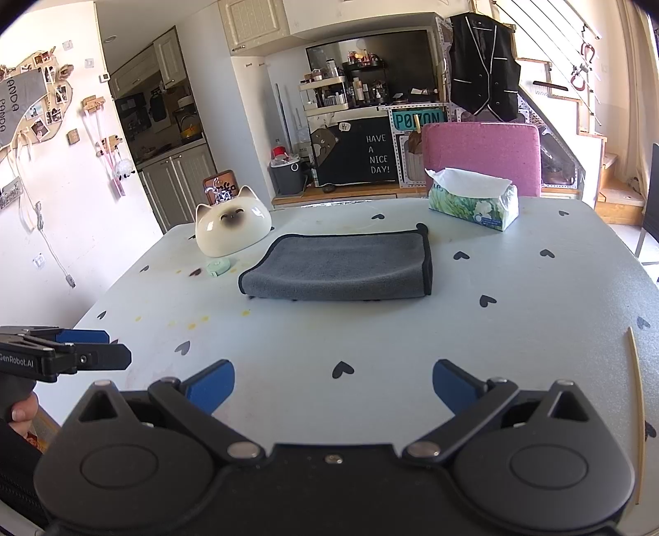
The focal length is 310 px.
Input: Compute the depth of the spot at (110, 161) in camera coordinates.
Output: 0.999 metres.
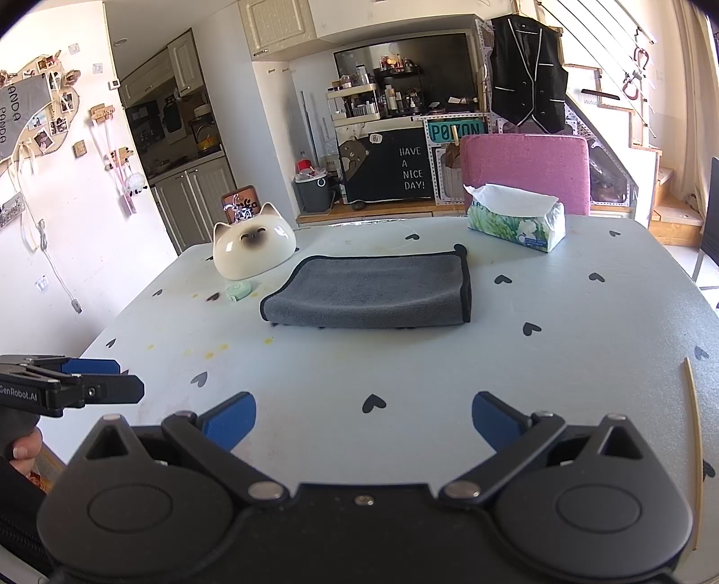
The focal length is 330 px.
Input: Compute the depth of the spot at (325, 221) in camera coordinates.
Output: 2.259 metres.
